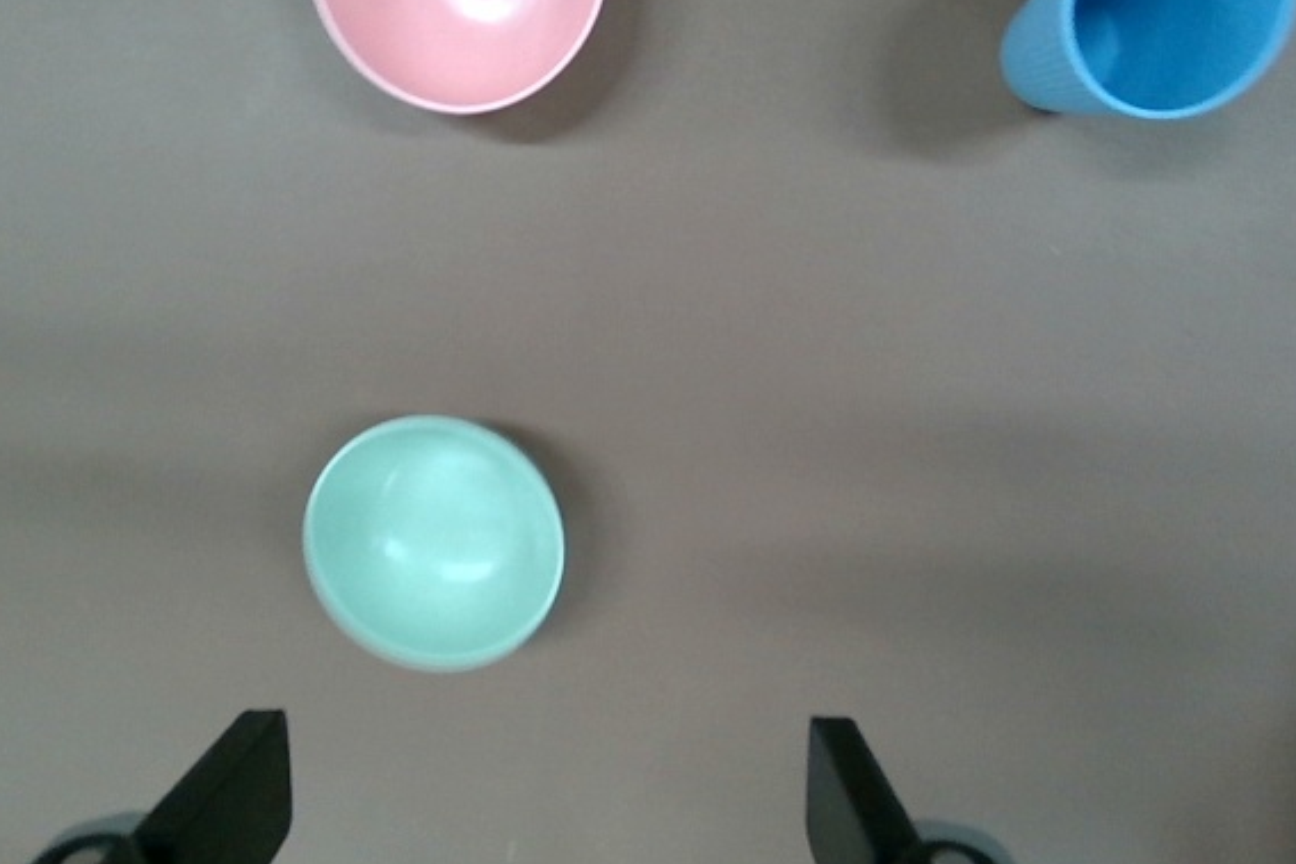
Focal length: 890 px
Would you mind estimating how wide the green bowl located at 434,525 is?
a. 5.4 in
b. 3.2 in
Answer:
a
